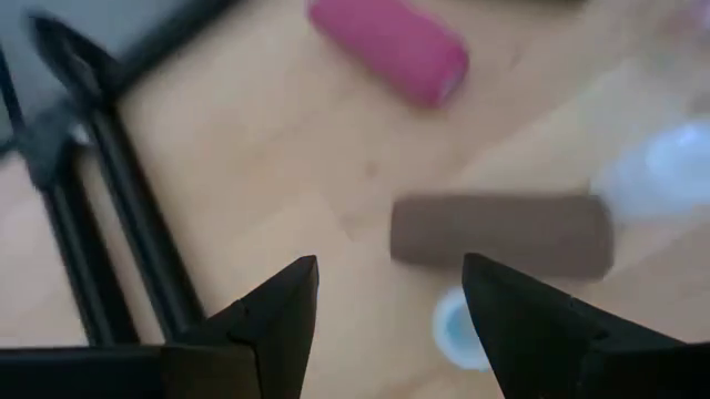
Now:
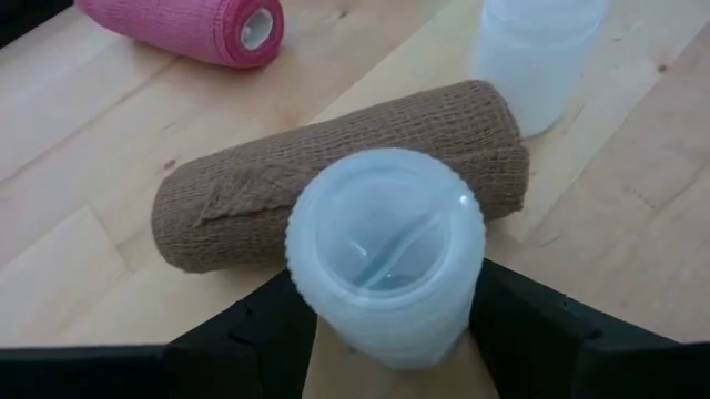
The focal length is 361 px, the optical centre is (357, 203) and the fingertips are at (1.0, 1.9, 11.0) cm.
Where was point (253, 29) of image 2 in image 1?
[449, 79]
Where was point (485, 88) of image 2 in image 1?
[601, 213]
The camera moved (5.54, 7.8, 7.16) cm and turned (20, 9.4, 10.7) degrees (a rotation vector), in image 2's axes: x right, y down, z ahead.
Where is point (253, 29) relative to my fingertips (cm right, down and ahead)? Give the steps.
In image 1: (449, 79)
Lens distortion: small
Corrected for the turn = (449, 79) rotated by (-20, -9.4, -10.7) degrees = (373, 202)
Disparity in y = 202 - 29 = 173 px
Pixels from centre = 202 - 203 = -1 px
Depth = (focal length · move down - pixels from centre · move ahead) / disparity = (361 · 7.8 - (-1) · 7.16) / 173 = (2815.8 - (-7.16)) / 173 = 2822.96 / 173 = 16.3 cm
Right of the camera = (x - centre x) · depth / focal length = (253 - 357) · 16.3 / 361 = -4.7 cm
Down from the camera = (y - centre y) · depth / focal length = (29 - 203) · 16.3 / 361 = -7.9 cm
From the fingertips = (right, down, depth) - fingertips = (-4.7, -7.9, 16.3) - (1.0, 1.9, 11.0) = (-5.7, -9.8, 5.3) cm
Between the fingers? no
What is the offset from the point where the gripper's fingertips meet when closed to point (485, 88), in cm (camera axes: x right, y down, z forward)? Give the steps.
In image 1: (601, 213)
Lens distortion: small
Corrected for the turn = (601, 213) rotated by (-20, -9.4, -10.7) degrees = (541, 298)
Disparity in y = 298 - 88 = 210 px
Pixels from centre = 298 - 203 = 95 px
Depth = (focal length · move down - pixels from centre · move ahead) / disparity = (361 · 7.8 - 95 · 7.16) / 210 = (2815.8 - 680.2) / 210 = 2135.6 / 210 = 10.2 cm
Right of the camera = (x - centre x) · depth / focal length = (485 - 357) · 10.2 / 361 = 3.6 cm
Down from the camera = (y - centre y) · depth / focal length = (88 - 203) · 10.2 / 361 = -3.2 cm
From the fingertips = (right, down, depth) - fingertips = (3.6, -3.2, 10.2) - (1.0, 1.9, 11.0) = (2.6, -5.1, -0.8) cm
Between the fingers? no
